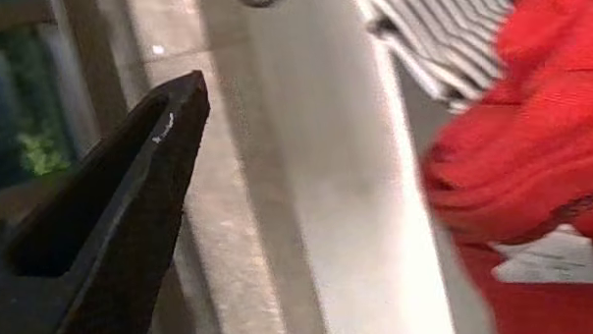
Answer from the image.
- What's the z-distance of the spot at (447, 290) from the camera? Report lengths in centimeters. A rough figure will do. Leave out the unit.
= 66
- Which is more close to camera, the spot at (398, 214) or the spot at (4, 153)?
= spot at (4, 153)
- Give the depth of the spot at (446, 296) relative to the camera. Report lengths in centimeters. A rough figure will do. Leave out the unit.
= 66
